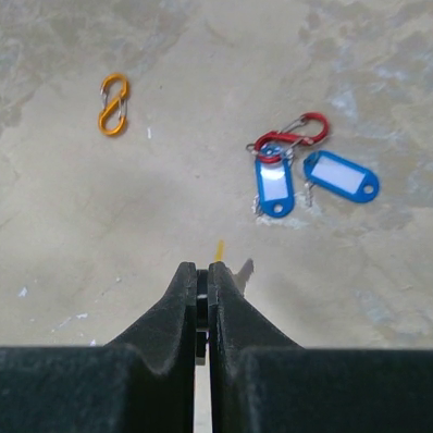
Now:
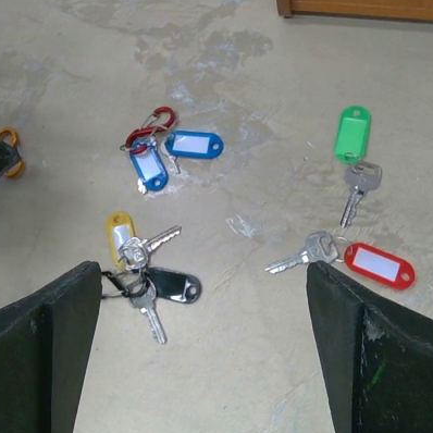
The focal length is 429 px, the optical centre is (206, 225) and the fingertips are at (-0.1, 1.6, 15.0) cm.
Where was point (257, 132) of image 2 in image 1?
[431, 189]
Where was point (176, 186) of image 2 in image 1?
[301, 222]
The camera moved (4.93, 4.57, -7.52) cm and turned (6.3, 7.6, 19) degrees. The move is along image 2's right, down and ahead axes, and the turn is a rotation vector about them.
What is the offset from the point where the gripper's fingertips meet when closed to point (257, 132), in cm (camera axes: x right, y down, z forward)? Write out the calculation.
Same point in image 1: (431, 189)
Lens distortion: small
Without the rotation = (431, 189) rotated by (-6.3, -7.6, -19) degrees = (347, 179)
Parallax in x = 347 − 257 = 90 px
Pixels from centre = 347 − 206 = 141 px
Depth = (focal length × move right − pixels from centre × move ahead) ÷ parallax = (429 × 4.93 − 141 × (-7.52)) ÷ 90 = (2114.97 − (-1060.32)) ÷ 90 = 3175.29 ÷ 90 = 35.3 cm
Right of the camera = (x − centre x) × depth ÷ focal length = (257 − 206) × 35.3 ÷ 429 = 4.2 cm
Down from the camera = (y − centre y) × depth ÷ focal length = (132 − 225) × 35.3 ÷ 429 = -7.7 cm
From the fingertips = (right, down, depth) − fingertips = (4.2, -7.7, 35.3) − (-0.1, 1.6, 15.0) = (4.3, -9.3, 20.3) cm
Between the fingers? no
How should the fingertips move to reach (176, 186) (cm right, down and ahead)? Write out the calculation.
Same point in image 1: (301, 222)
Lens distortion: small
Without the rotation = (301, 222) rotated by (-6.3, -7.6, -19) degrees = (245, 247)
Parallax in x = 245 − 176 = 69 px
Pixels from centre = 245 − 206 = 39 px
Depth = (focal length × move right − pixels from centre × move ahead) ÷ parallax = (429 × 4.93 − 39 × (-7.52)) ÷ 69 = (2114.97 − (-293.28)) ÷ 69 = 2408.25 ÷ 69 = 34.9 cm
Right of the camera = (x − centre x) × depth ÷ focal length = (176 − 206) × 34.9 ÷ 429 = -2.4 cm
Down from the camera = (y − centre y) × depth ÷ focal length = (186 − 225) × 34.9 ÷ 429 = -3.2 cm
From the fingertips = (right, down, depth) − fingertips = (-2.4, -3.2, 34.9) − (-0.1, 1.6, 15.0) = (-2.3, -4.8, 19.9) cm
Between the fingers? no
